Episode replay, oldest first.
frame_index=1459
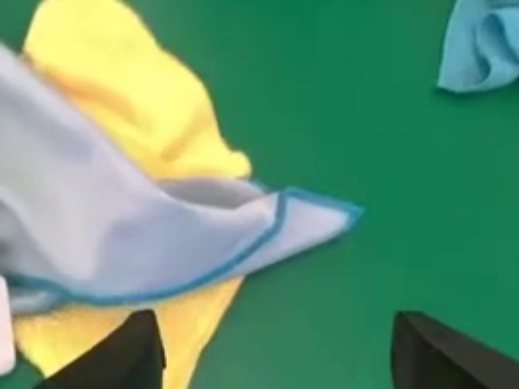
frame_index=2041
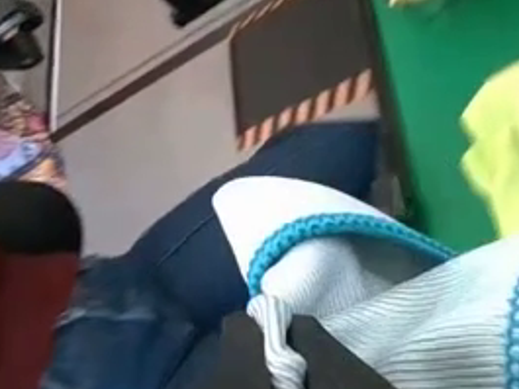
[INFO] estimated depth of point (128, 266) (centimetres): 84.9
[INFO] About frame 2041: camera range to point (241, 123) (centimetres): 198.3
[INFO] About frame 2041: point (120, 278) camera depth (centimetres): 80.9
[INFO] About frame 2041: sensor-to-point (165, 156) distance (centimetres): 221.2
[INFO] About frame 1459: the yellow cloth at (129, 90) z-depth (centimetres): 37.0
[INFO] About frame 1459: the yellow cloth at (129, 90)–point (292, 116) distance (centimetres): 11.1
